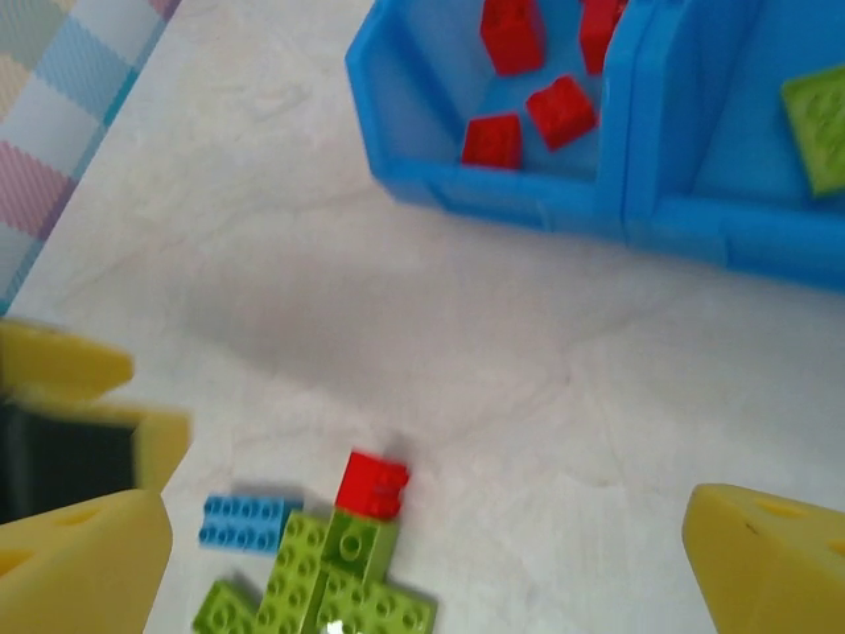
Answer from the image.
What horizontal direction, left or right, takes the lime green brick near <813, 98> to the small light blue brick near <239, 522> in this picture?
left
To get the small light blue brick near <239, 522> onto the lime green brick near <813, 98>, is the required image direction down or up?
up
